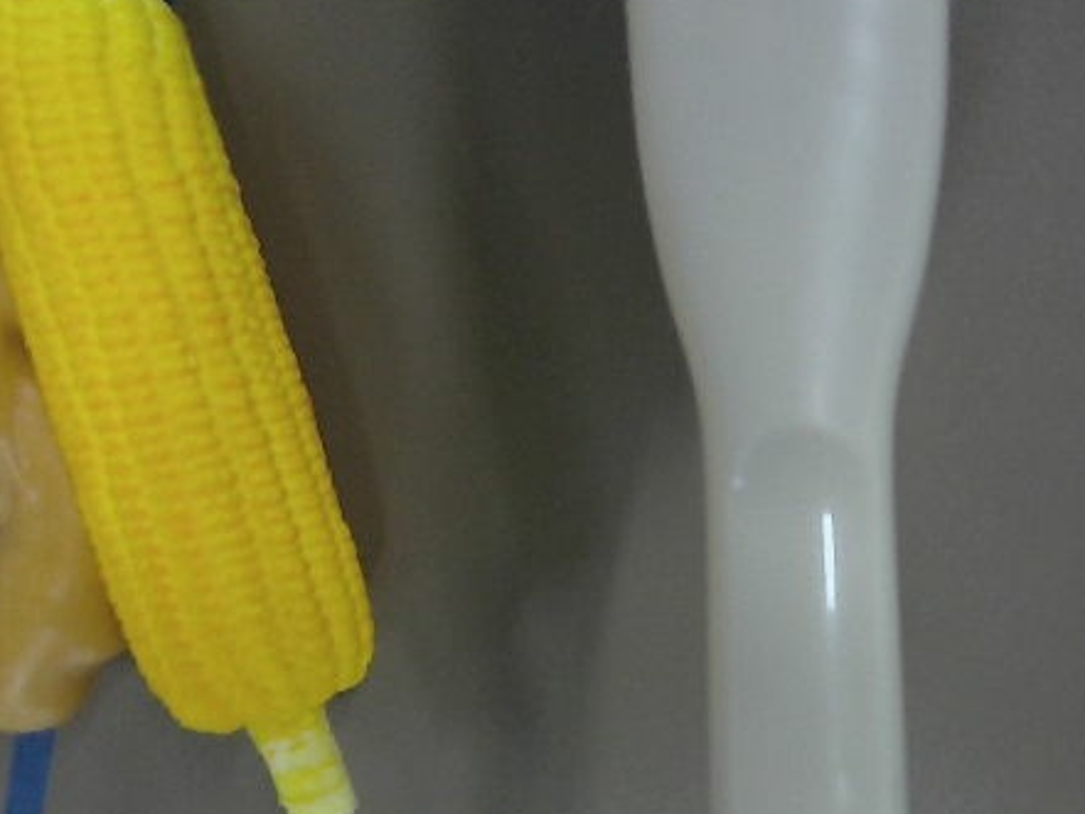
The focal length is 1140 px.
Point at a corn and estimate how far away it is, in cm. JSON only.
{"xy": [131, 252], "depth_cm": 21.3}
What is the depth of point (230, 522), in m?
0.225
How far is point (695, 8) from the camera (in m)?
0.124
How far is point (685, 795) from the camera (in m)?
0.278
